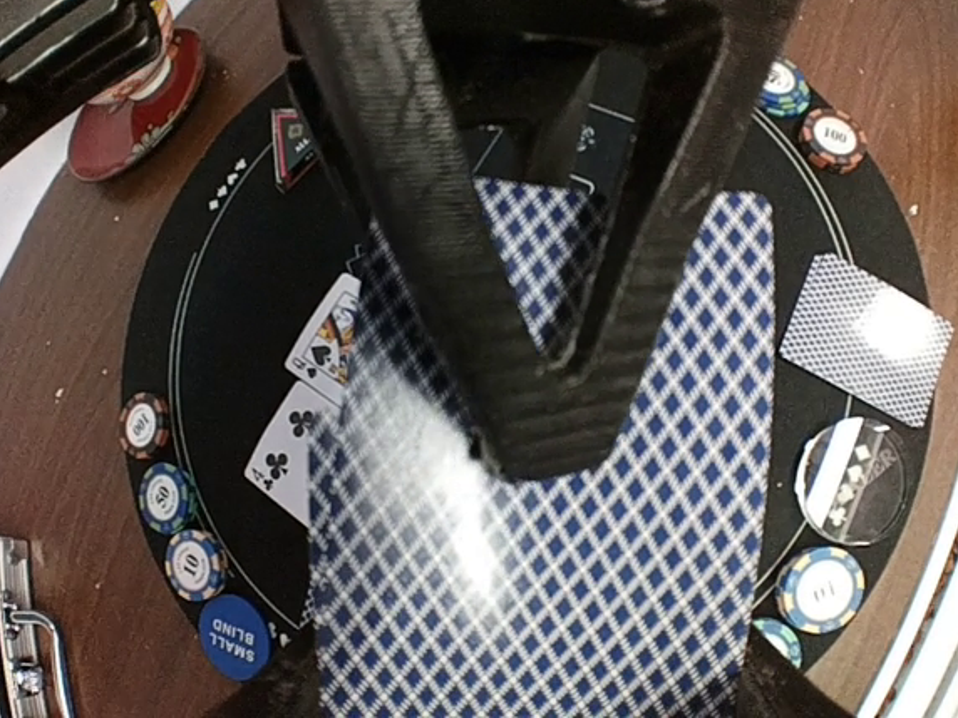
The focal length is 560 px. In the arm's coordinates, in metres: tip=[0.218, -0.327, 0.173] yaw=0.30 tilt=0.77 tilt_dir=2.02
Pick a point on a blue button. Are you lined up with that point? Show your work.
Blue button: pixel (235, 638)
Where the gripper would land if it went straight down: (529, 624)
Offset right in the picture ≈ -0.180 m
Offset up in the picture ≈ -0.054 m
Picture right, in the arm's axes = (cos(yaw), sin(yaw)) = (cos(0.30), sin(0.30)) = (0.955, 0.296)
Picture up, in the arm's axes = (-sin(yaw), cos(yaw)) = (-0.296, 0.955)
Move = offset right × picture right + offset up × picture up = -0.180 × (0.955, 0.296) + (-0.054) × (-0.296, 0.955) = (-0.156, -0.105) m
Goal = tip + move = (0.218, -0.327) + (-0.156, -0.105) = (0.062, -0.432) m
Length of the move = √((-0.156)² + (-0.105)²) = 0.188 m
Lined up (within 0.02 m)? 0.188 ≥ 0.02, so no
